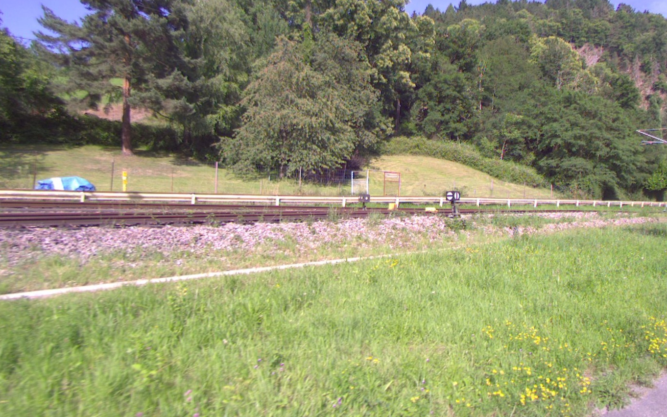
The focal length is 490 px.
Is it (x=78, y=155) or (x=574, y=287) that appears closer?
(x=574, y=287)

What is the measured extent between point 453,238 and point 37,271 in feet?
30.0

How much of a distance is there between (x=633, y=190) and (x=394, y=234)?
72266mm

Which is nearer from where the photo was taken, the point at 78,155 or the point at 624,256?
the point at 624,256

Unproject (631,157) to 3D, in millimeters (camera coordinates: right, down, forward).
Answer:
(34530, -5679, 54045)

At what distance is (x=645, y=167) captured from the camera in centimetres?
6741

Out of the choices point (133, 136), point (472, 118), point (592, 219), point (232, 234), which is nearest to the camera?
point (232, 234)

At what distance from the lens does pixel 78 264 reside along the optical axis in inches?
259

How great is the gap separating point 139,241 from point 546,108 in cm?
6458

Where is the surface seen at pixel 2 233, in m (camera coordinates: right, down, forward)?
(-4.75, 0.34, 7.36)

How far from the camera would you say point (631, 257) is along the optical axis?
350 inches

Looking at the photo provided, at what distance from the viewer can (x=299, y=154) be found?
37.6m

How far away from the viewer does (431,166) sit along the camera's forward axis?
189 ft

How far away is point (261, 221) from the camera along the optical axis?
10.8 meters

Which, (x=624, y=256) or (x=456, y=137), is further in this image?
(x=456, y=137)

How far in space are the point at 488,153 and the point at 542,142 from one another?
8.89m

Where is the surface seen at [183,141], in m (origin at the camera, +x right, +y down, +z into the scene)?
(-13.33, -5.75, 44.52)

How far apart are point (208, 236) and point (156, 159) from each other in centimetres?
3360

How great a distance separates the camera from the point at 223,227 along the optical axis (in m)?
9.55

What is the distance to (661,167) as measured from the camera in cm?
6886

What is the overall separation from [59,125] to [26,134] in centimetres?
289

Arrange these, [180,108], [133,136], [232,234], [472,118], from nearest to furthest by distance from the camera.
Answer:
[232,234] → [180,108] → [133,136] → [472,118]

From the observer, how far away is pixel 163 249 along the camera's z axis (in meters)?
7.99
